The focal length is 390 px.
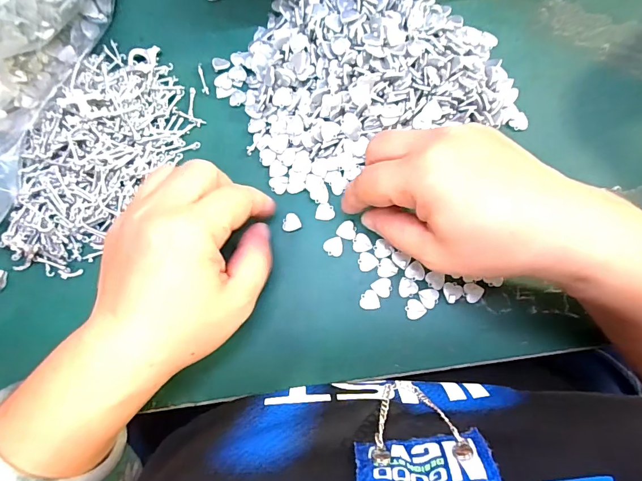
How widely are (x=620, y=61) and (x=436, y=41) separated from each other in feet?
0.442

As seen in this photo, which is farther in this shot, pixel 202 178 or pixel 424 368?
pixel 424 368

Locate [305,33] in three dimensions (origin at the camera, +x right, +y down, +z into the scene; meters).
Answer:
(-0.010, -0.136, 0.256)

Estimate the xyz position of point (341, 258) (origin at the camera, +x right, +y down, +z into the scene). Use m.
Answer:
(0.013, 0.012, 0.251)

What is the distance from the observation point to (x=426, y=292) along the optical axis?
24.7 cm

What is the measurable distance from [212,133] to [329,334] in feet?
0.511

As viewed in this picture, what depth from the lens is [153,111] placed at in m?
0.264

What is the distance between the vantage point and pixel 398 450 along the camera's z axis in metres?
0.163

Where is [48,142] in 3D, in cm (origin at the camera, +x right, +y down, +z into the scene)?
(-17.4, -6.2, 25.0)

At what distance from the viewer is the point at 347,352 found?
0.242m

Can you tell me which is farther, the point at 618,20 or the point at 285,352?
the point at 618,20

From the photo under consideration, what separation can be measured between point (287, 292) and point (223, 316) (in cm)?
6.3

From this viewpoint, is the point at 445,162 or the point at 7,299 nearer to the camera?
the point at 445,162

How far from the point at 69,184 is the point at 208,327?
5.73 inches

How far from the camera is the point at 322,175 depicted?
0.259 metres

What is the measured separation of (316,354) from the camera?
0.795 ft

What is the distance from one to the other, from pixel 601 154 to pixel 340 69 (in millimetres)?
182

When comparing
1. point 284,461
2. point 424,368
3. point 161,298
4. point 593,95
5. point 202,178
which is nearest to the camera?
point 284,461

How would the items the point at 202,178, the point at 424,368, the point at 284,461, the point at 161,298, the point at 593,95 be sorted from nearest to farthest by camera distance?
the point at 284,461 < the point at 161,298 < the point at 202,178 < the point at 424,368 < the point at 593,95

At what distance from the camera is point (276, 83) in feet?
0.840

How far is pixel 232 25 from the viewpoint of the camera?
0.931ft

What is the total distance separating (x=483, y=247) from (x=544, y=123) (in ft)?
0.471

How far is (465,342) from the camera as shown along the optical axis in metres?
0.243
